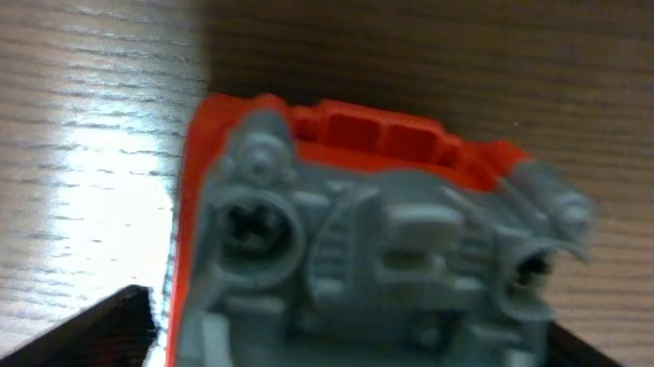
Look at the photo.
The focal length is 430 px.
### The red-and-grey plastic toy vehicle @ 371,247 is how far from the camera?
6.8 centimetres

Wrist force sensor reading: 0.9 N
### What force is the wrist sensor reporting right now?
The wrist force sensor is reading 0.9 N.

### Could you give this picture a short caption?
A blurry close-up of a plastic object on a wood-grain surface.

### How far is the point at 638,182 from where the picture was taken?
12.1 centimetres

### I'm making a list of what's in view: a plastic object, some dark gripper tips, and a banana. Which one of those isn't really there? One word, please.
Banana

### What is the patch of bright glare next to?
The glare is on the surface just to the left of the red and grey plastic object.

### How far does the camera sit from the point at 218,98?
9.9 centimetres

